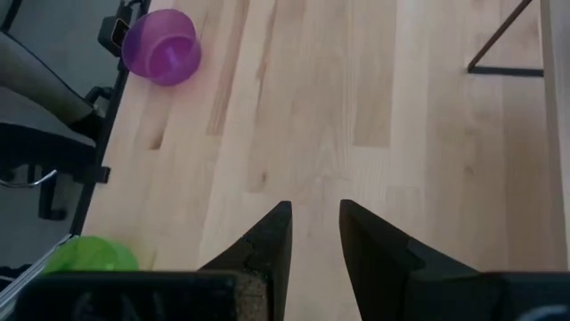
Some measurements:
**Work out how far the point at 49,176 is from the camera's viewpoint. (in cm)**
135 centimeters

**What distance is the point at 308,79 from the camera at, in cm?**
43 centimeters

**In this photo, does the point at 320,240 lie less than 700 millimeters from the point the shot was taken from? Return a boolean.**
True

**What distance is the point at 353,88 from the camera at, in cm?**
41 centimeters

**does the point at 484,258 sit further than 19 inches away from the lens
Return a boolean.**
False

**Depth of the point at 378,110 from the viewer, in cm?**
40 centimeters

